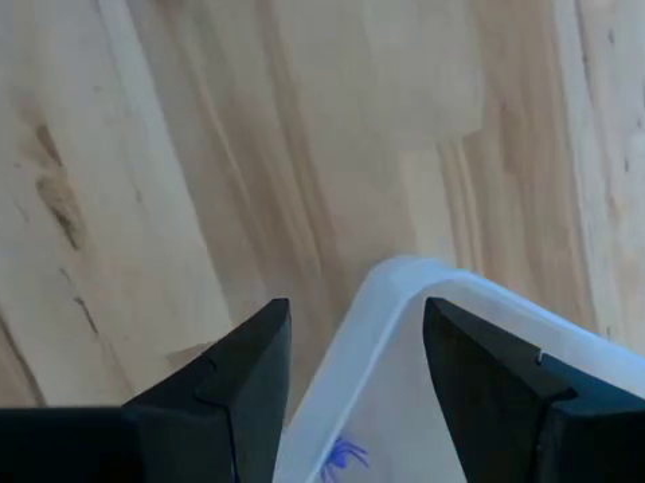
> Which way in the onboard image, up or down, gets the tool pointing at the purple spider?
down
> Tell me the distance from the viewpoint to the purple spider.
20.6 centimetres
